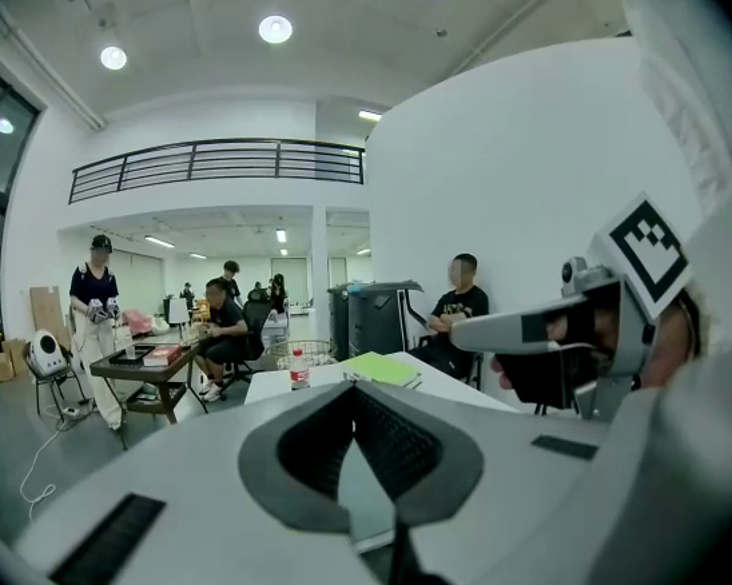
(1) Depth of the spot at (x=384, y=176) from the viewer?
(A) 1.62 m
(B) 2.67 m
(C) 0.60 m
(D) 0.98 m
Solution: B
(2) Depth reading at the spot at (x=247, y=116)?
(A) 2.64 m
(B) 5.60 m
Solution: A
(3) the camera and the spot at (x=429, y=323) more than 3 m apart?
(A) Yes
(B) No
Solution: B
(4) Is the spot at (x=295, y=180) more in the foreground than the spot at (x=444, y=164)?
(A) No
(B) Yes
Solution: A
